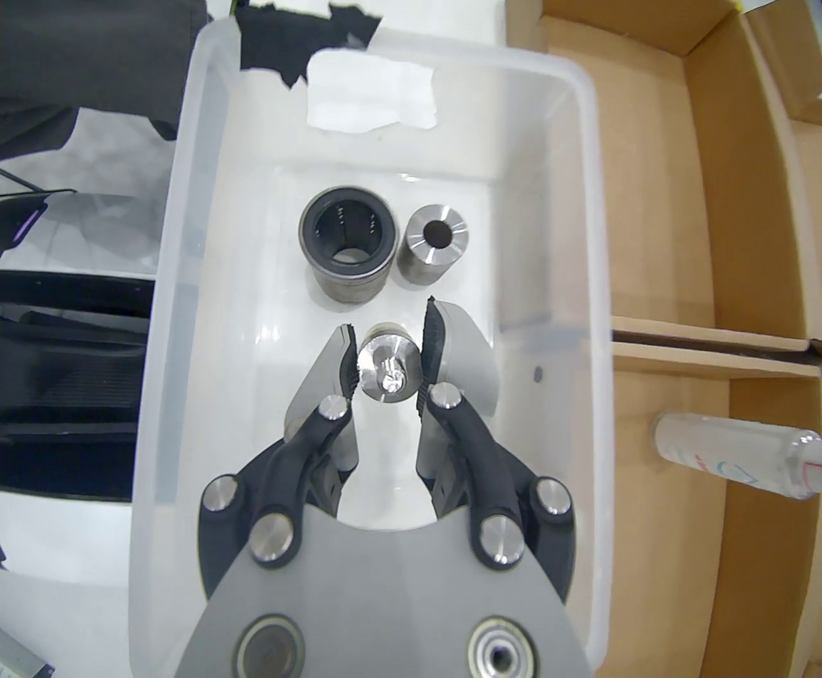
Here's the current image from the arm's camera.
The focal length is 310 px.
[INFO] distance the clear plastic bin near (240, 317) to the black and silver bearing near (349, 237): 9.4 cm.
